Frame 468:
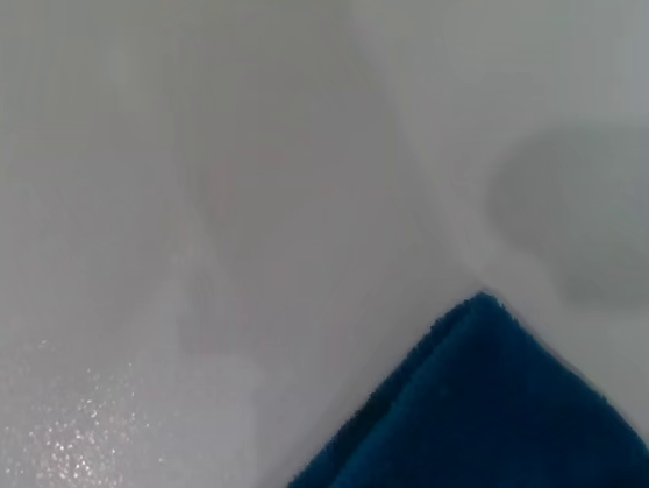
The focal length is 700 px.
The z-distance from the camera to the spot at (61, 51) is 19.6 cm.
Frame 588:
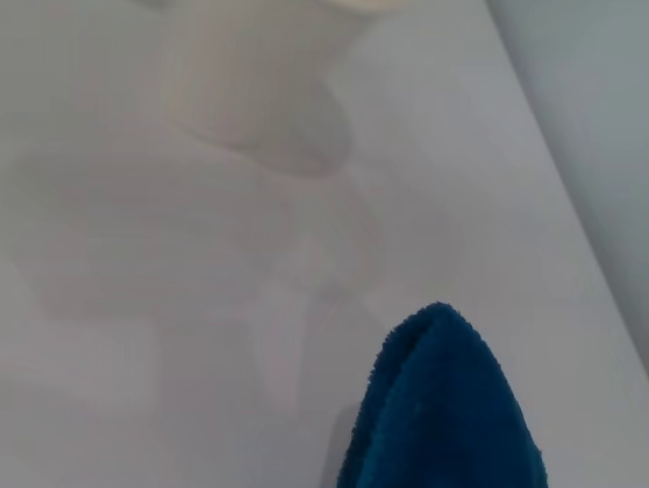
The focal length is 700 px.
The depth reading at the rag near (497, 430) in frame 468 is 17.9 cm.
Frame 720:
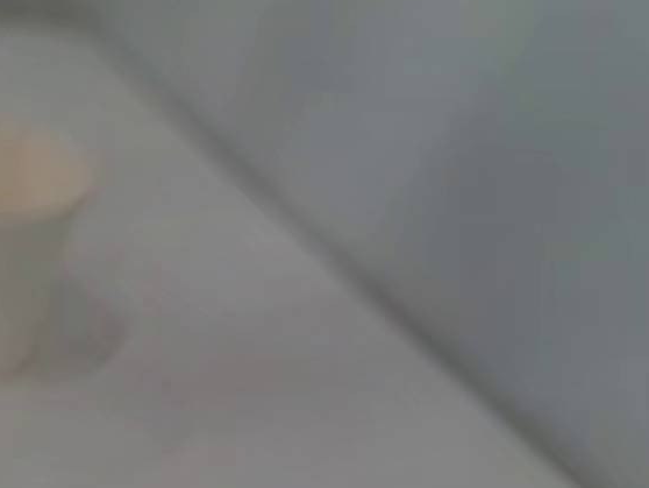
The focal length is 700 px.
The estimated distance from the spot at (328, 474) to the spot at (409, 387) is 8.7 cm.
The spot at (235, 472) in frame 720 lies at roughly 29.4 cm from the camera.
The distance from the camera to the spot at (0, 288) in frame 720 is 25.4 cm.
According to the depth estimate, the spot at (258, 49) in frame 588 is 22.9 cm from the camera.
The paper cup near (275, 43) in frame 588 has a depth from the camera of 22.5 cm.
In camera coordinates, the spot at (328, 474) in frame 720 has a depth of 30.8 cm.
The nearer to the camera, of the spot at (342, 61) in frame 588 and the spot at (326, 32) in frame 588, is the spot at (326, 32) in frame 588.
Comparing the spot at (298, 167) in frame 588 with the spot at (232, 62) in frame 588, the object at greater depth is the spot at (298, 167) in frame 588.
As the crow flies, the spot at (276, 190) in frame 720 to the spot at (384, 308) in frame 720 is 13.0 cm.
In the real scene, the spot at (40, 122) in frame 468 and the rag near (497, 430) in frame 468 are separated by 14.6 cm, point to point.
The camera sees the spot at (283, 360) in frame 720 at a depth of 36.5 cm.
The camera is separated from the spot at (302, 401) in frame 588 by 23.1 cm.
